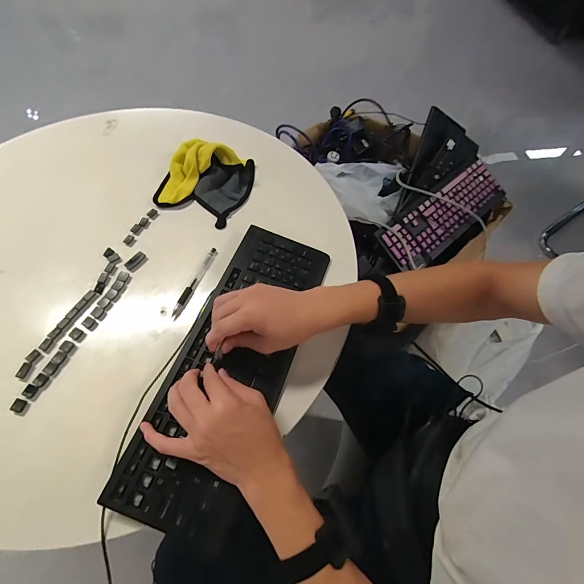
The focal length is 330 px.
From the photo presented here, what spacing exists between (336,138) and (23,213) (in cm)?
89.5

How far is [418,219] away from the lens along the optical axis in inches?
33.63

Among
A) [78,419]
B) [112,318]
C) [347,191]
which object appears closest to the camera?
[78,419]

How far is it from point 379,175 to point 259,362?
0.772 m

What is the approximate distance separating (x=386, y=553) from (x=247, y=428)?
289 mm

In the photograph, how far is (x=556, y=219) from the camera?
5.697ft

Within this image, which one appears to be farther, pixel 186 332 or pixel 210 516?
pixel 186 332

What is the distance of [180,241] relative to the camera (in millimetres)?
564

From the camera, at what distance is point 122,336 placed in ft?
1.567

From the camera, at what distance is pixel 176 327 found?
482 mm

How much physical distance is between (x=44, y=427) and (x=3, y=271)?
0.270 m

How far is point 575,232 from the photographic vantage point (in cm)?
164.8

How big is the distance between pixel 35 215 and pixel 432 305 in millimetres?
648

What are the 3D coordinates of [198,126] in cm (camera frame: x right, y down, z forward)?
(-19.3, -34.1, 68.6)

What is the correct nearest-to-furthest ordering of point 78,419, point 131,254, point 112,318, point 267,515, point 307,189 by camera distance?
point 267,515, point 78,419, point 112,318, point 131,254, point 307,189

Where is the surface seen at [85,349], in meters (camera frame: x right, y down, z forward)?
(-0.289, 0.080, 0.465)

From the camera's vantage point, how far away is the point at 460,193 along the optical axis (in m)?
0.911

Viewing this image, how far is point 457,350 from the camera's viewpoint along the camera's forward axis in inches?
37.50

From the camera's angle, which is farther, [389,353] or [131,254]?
[389,353]

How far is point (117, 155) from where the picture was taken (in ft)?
2.261

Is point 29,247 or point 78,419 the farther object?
point 29,247

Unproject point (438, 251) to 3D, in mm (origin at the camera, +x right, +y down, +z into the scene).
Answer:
(374, -104, 853)

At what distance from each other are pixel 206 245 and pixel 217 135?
0.839ft
